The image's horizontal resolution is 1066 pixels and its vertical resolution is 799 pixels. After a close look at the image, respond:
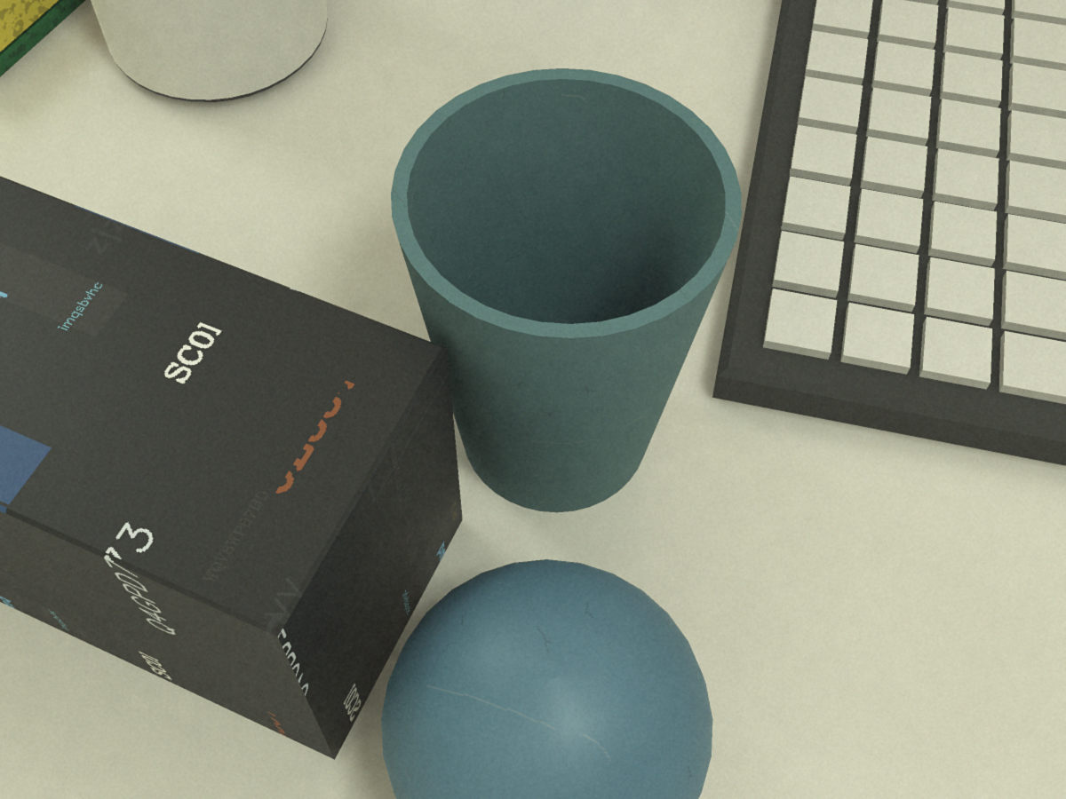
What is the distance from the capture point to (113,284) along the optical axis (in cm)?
23.8

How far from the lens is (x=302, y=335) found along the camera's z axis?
23.2cm

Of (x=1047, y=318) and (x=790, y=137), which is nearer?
(x=1047, y=318)

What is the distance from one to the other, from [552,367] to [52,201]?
0.352 feet

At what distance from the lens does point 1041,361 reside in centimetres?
29.9

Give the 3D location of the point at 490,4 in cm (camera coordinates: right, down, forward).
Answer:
(-1.3, -12.3, 38.8)

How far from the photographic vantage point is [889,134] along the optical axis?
0.339 meters

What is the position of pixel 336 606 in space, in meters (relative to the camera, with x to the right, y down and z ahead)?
(-0.036, 0.038, 0.226)

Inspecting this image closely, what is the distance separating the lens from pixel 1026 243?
31.8 centimetres

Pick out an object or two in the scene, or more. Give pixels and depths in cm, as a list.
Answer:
- ball [546, 692]: 20.9 cm

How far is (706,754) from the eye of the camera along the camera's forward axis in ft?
0.741

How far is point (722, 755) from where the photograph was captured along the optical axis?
26.6cm

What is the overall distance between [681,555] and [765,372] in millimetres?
49

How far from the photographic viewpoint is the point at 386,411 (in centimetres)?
22.3

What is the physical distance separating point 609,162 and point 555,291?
0.043m

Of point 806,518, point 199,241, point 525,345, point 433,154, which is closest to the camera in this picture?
point 525,345

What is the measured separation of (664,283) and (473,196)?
0.152 feet

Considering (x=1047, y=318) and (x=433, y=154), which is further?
(x=1047, y=318)
